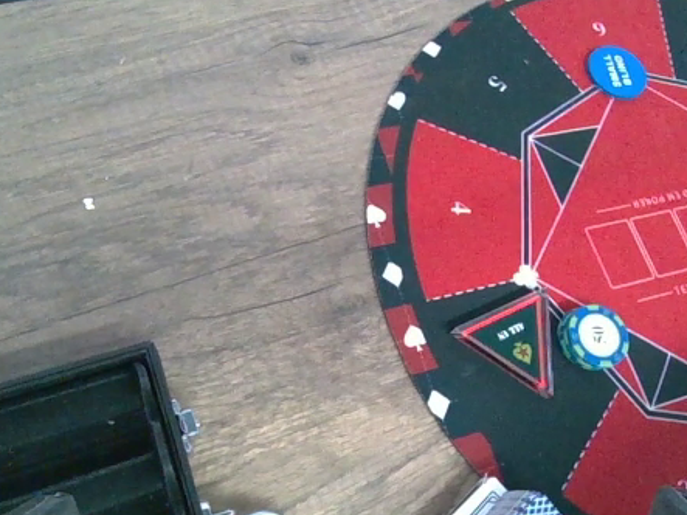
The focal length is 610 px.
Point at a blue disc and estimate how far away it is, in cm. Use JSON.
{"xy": [619, 73], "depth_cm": 47.0}
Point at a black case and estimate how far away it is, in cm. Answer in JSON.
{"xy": [87, 430], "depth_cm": 30.6}
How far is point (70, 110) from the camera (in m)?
0.384
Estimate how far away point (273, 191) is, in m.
0.387
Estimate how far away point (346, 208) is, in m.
0.391
